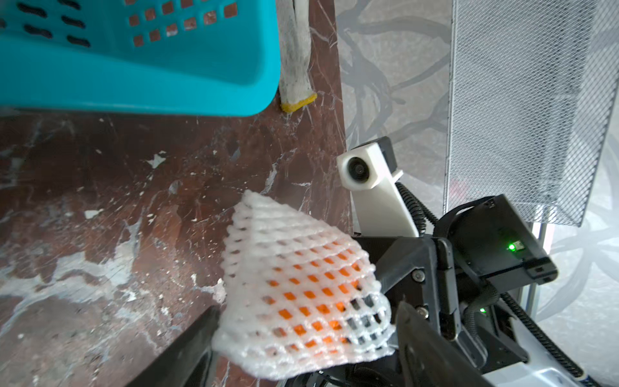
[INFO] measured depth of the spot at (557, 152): 37.9 cm.
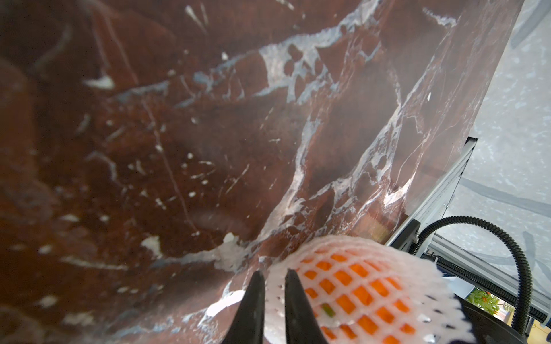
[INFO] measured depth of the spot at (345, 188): 13.3 cm.
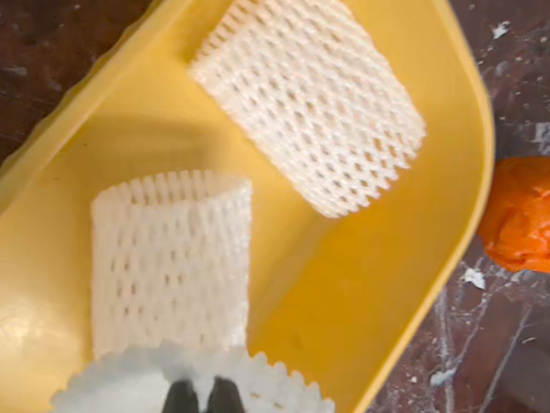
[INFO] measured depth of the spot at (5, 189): 10.7 cm.
